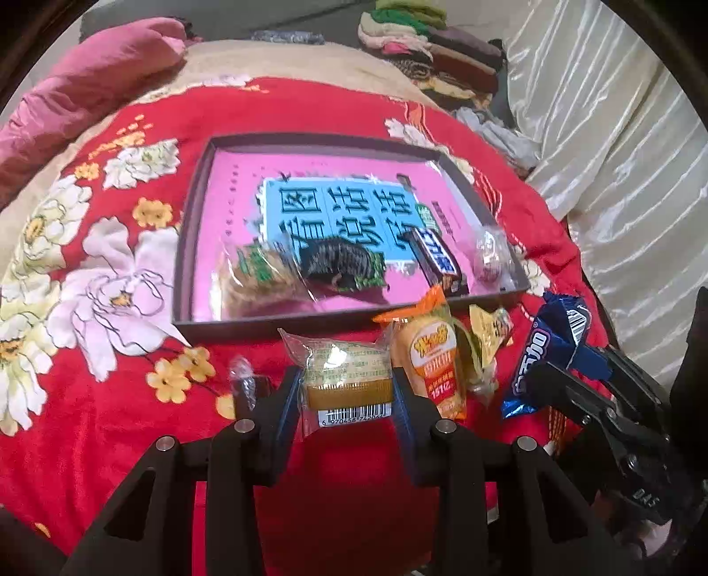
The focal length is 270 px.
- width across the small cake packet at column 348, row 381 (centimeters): 3.5
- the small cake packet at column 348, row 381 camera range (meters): 0.101
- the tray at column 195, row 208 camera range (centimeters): 19.7
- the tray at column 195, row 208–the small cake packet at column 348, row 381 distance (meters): 0.196
